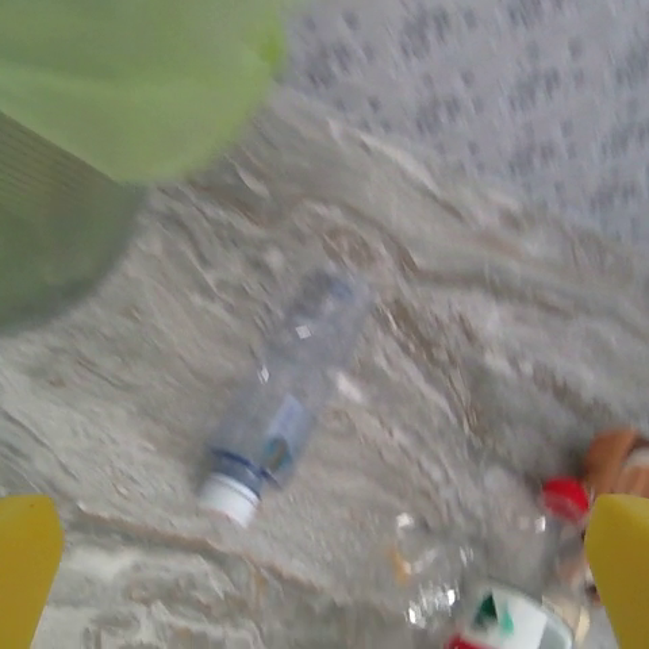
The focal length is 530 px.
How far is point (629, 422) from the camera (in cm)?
50.9
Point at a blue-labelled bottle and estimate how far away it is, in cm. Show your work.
Location: (264, 429)
Opposite edges: (250, 376), (319, 413)
Size in the image = sqrt((319 - 250)^2 + (413 - 376)^2) = 78 px
True size ≈ 5.6 cm
Distance from the camera = focal length * true size / size in the image = 530 * 5.6 / 78 = 38.1 cm
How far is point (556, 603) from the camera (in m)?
0.389
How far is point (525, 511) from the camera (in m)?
0.422
